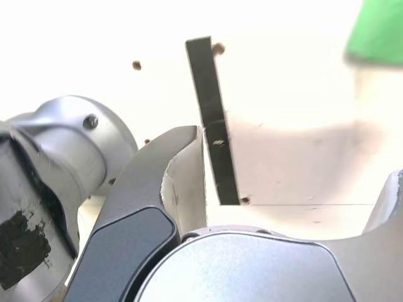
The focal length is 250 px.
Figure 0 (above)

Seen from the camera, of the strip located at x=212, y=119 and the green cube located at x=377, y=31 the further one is the strip.
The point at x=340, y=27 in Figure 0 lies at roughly 14.9 cm from the camera.
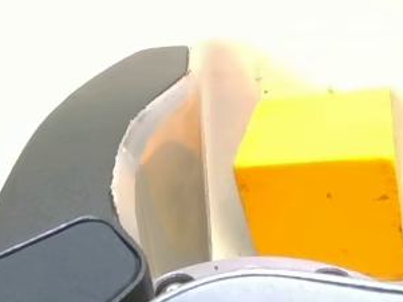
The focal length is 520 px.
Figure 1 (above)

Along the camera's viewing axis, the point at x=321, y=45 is 15.4 cm out.
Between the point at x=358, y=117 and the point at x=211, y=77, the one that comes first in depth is the point at x=358, y=117.
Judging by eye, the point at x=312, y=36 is 15.3 cm from the camera.
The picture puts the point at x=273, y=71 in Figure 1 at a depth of 16.2 cm.
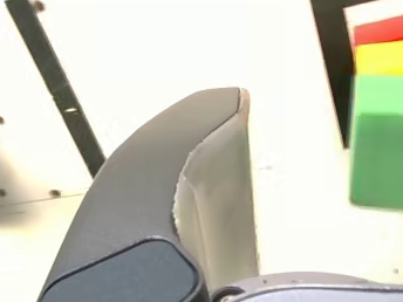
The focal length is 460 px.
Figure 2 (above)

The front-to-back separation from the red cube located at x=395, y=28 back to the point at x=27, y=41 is 9.0 cm.
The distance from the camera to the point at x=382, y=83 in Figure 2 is 17.2 cm.
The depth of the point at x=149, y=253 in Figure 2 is 7.4 cm.
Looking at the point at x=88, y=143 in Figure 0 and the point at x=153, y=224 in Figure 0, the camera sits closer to the point at x=153, y=224 in Figure 0.
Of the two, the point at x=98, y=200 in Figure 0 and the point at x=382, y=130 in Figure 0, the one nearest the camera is the point at x=382, y=130 in Figure 0.
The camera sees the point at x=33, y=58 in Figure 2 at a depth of 32.1 cm.
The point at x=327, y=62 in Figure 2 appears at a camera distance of 26.6 cm.
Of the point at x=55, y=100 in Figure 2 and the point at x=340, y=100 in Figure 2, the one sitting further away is the point at x=55, y=100 in Figure 2.
